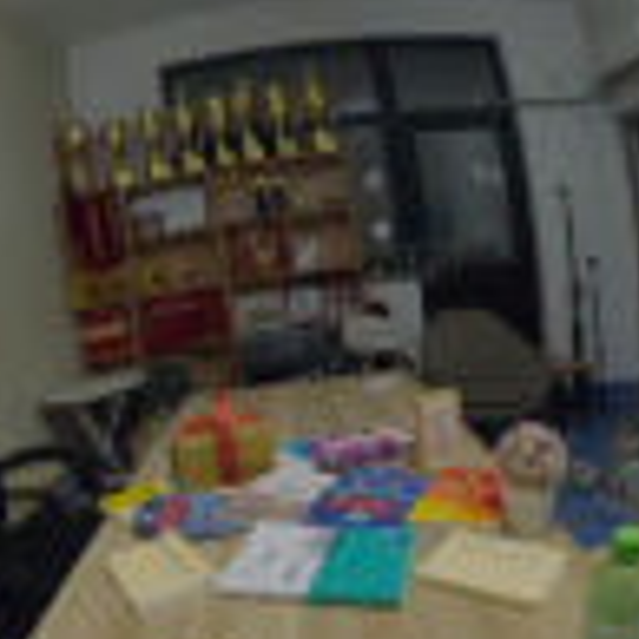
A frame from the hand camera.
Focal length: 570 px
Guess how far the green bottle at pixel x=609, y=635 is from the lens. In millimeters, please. 377 mm
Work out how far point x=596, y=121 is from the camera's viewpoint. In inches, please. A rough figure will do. 145 in
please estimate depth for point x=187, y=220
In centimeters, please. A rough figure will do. 358 cm
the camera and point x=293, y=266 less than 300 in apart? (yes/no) Yes
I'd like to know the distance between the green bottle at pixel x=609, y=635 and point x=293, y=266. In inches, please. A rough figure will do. 130 in
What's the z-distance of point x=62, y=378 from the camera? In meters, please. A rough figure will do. 3.08 m
